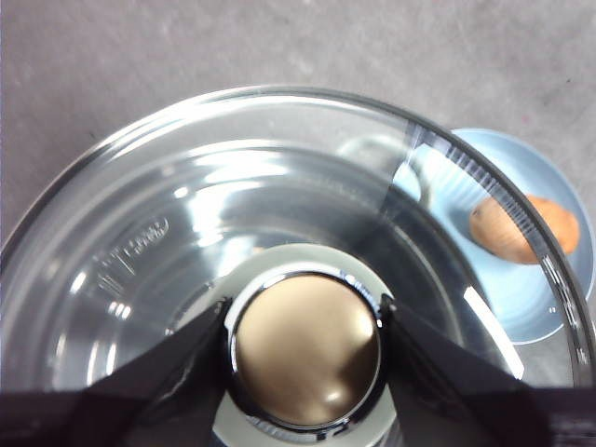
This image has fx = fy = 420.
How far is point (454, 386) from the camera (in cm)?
7.9
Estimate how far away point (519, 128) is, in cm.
44.7
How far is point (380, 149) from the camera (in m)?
0.21
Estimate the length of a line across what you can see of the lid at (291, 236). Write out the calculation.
Actual size ≈ 19.9 cm
Endpoints: (10, 239), (552, 235)
Size in pixels = √((552 - 10)² + (239 - 235)²) = 542 px
